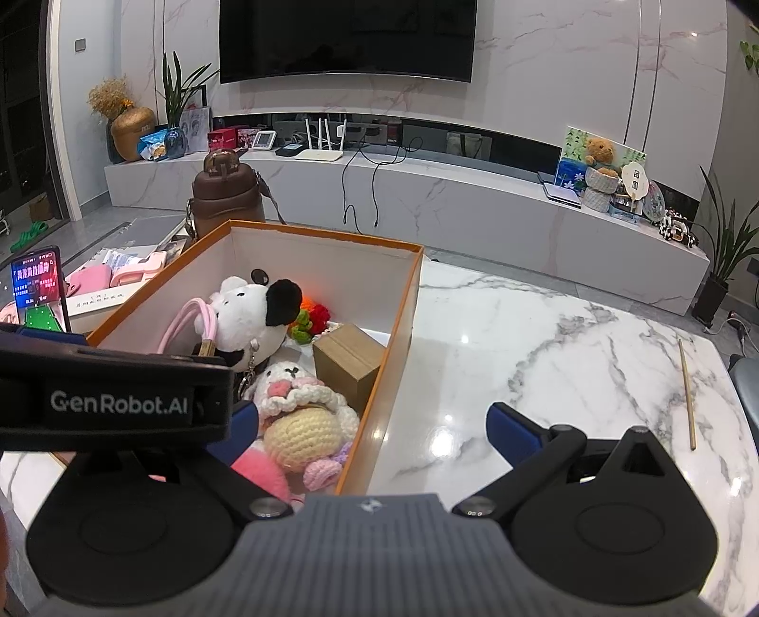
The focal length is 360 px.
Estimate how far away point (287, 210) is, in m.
1.559
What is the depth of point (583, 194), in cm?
124.5
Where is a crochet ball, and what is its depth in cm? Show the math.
Pixel: (304, 435)
Endpoints: (289, 413), (315, 460)
Size in pixels = sqrt((315 - 289)^2 + (460 - 413)^2) = 54 px
True size: about 3.4 cm
Distance = focal length * true size / size in pixels = 360 * 3.4 / 54 = 22.7 cm
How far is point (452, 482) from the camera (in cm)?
26.4
